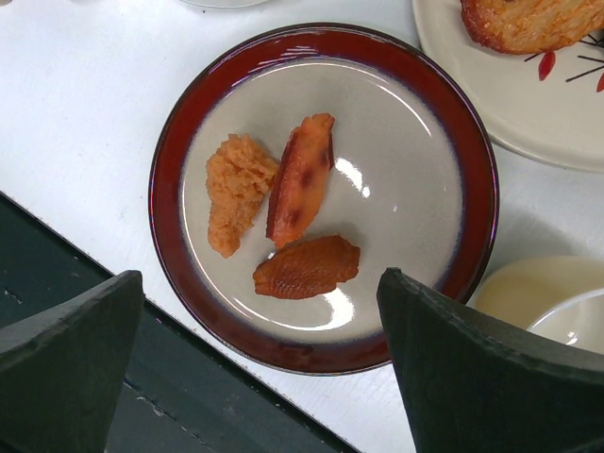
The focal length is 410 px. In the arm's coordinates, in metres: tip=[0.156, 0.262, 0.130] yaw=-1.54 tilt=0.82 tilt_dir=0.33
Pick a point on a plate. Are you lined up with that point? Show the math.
Plate: at (401, 188)
Spot straight below the gripper: (310, 244)
Offset right in the picture ~ 0.050 m
Offset up in the picture ~ 0.032 m
Picture right, in the arm's axes = (cos(yaw), sin(yaw)) = (cos(-1.54), sin(-1.54)) = (0.031, -1.000)
Picture up, in the arm's axes = (-sin(yaw), cos(yaw)) = (1.000, 0.031)
Move = offset right * picture right + offset up * picture up = 0.050 * (0.031, -1.000) + 0.032 * (1.000, 0.031) = (0.034, -0.049) m
Goal = tip + move = (0.156, 0.262) + (0.034, -0.049) = (0.190, 0.213) m
Length of the move = sqrt(0.034**2 + (-0.049)**2) = 0.060 m
Lined up (within 0.02 m)? 0.060 >= 0.02, so no
